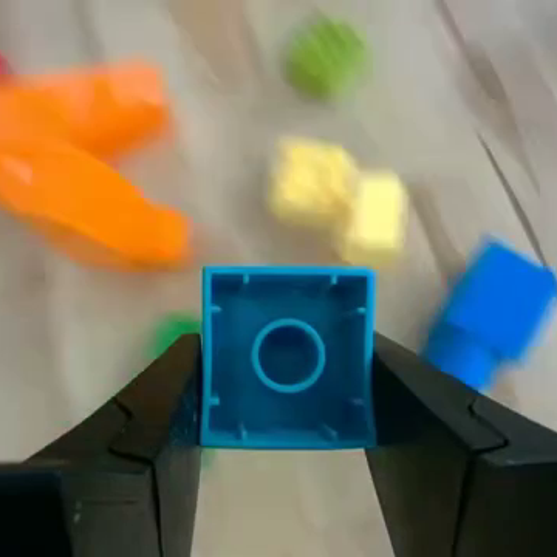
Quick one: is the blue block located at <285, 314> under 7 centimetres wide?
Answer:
yes
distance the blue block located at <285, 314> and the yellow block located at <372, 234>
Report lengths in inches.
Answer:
Straight line: 4.7 inches.
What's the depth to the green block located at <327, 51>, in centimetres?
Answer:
Roughly 24.4 centimetres.
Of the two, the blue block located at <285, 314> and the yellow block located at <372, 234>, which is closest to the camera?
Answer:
The blue block, by the look of it.
